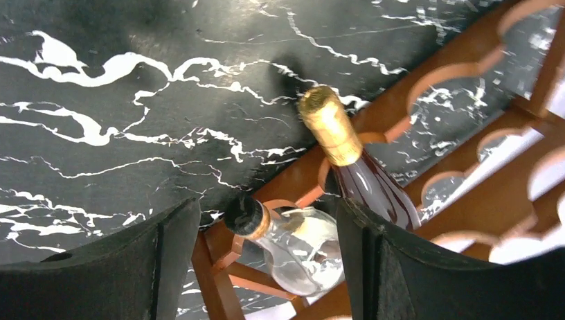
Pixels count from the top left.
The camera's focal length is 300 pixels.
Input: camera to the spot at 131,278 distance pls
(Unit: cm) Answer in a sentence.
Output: The photo places the spot at 131,278 at a depth of 7.9 centimetres.
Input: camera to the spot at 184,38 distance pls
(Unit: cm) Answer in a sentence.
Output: The photo places the spot at 184,38 at a depth of 16.9 centimetres.
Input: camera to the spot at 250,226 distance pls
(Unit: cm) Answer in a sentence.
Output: The photo places the spot at 250,226 at a depth of 21.4 centimetres.
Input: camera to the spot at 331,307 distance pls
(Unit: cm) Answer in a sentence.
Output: The photo places the spot at 331,307 at a depth of 20.2 centimetres.
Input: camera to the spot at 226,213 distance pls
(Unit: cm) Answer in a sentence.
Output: The photo places the spot at 226,213 at a depth of 22.2 centimetres.
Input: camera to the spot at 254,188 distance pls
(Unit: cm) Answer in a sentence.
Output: The photo places the spot at 254,188 at a depth of 28.6 centimetres.
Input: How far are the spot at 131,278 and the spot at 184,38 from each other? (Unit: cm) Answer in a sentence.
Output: The Euclidean distance from the spot at 131,278 to the spot at 184,38 measures 13.5 centimetres.
